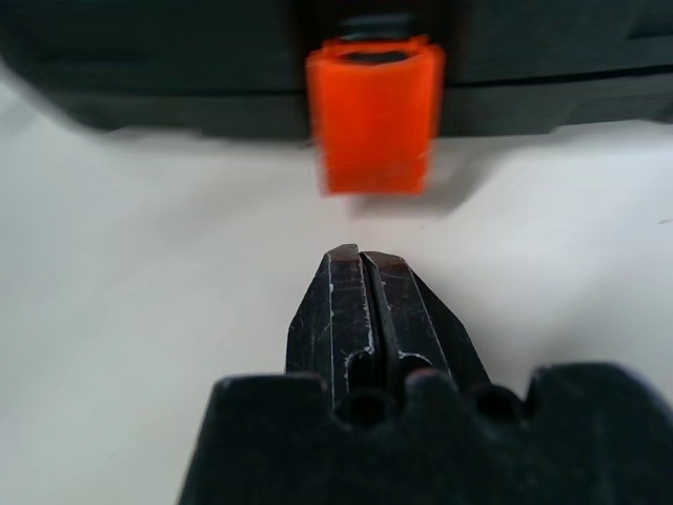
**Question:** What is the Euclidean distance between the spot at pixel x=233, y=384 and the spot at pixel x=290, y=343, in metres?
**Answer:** Best guess: 0.016 m.

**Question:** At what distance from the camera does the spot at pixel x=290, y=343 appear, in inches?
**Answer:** The spot at pixel x=290, y=343 sits about 2.8 in away.

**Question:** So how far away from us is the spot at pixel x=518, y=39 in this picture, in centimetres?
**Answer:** Approximately 8.7 cm.

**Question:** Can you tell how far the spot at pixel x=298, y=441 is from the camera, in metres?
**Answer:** The camera is 0.051 m from the spot at pixel x=298, y=441.

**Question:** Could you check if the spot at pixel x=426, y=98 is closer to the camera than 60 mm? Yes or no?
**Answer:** No.

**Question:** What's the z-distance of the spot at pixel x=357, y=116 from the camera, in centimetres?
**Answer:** The camera is 8.9 cm from the spot at pixel x=357, y=116.

